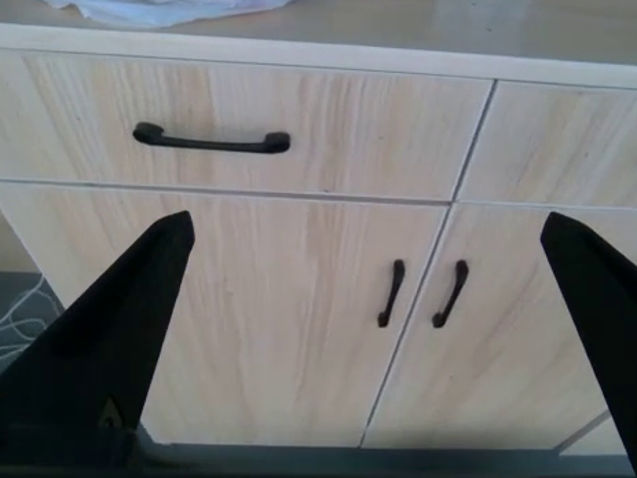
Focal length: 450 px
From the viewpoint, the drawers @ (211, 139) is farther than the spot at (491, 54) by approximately 0.061 meters.
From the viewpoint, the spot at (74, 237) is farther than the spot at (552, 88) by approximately 0.141 meters.
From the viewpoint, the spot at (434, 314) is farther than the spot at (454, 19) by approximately 0.218 meters.
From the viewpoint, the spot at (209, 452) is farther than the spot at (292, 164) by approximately 0.598 meters.
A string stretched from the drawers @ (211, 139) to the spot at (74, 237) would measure 0.203 meters.
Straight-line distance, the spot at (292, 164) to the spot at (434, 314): 0.290 meters.
